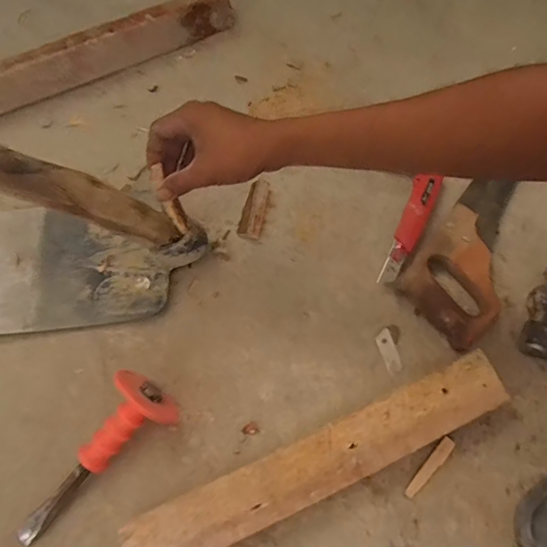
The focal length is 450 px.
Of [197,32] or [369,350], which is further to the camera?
[197,32]

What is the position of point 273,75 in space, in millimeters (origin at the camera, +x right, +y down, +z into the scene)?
(0, -287, 658)

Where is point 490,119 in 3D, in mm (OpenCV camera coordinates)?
(155, -109, 322)

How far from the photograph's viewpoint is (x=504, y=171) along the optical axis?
347mm

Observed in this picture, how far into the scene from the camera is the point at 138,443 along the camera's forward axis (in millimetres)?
499

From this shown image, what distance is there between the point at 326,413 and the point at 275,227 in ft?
0.773

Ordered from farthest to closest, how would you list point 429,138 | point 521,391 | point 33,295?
point 33,295 > point 521,391 > point 429,138

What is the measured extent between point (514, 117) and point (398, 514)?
1.268 feet

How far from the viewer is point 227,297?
55.1 cm

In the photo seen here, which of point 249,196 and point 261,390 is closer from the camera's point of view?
point 261,390

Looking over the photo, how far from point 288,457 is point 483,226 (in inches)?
14.40

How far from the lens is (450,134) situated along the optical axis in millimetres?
334

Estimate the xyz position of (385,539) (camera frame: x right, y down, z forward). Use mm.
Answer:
(113, 269, 456)

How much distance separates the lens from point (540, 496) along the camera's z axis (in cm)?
43.7

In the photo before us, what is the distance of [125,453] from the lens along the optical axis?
1.633 ft

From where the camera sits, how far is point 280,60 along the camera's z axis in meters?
0.666

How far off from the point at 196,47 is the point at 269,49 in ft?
0.356

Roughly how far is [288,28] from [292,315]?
44.7 centimetres

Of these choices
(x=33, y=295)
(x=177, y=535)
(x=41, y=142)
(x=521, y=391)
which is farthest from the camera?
(x=41, y=142)

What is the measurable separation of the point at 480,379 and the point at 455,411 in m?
0.042

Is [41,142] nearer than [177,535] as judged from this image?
No

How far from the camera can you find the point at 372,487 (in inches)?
18.61

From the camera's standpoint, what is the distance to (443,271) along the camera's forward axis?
1.804ft
